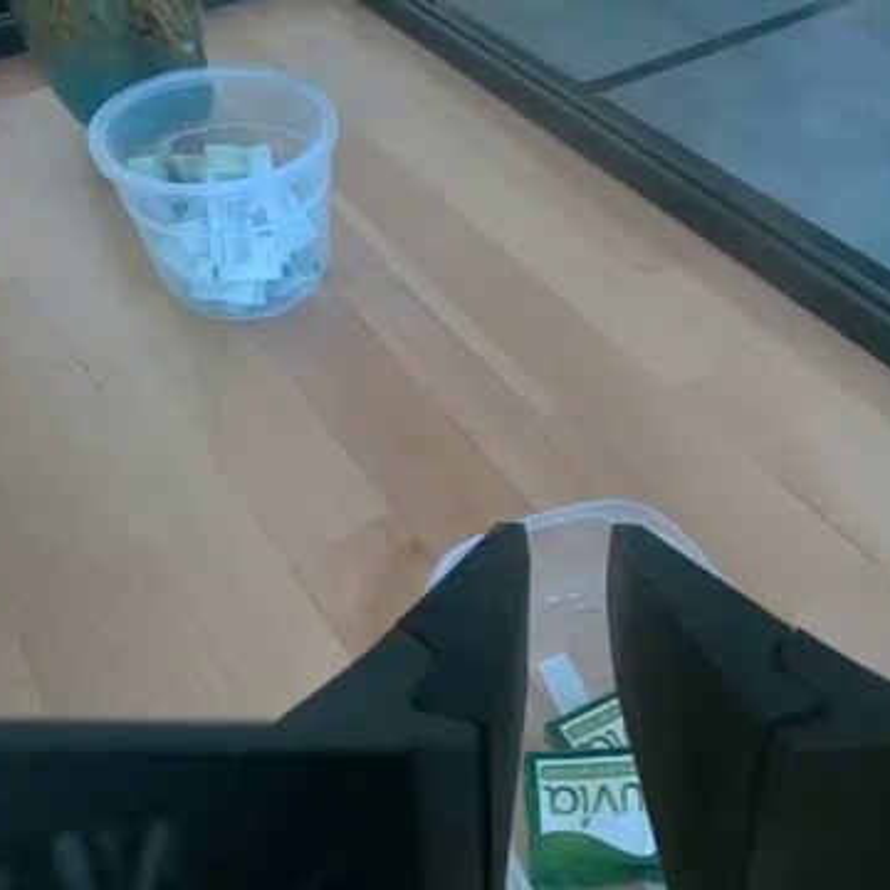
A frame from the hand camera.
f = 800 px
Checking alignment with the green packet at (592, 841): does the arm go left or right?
right

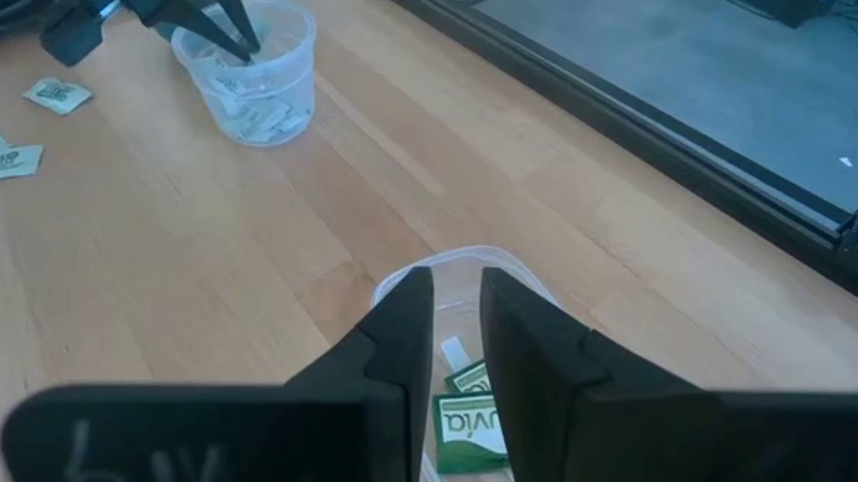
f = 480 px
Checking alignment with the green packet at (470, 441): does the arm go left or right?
right

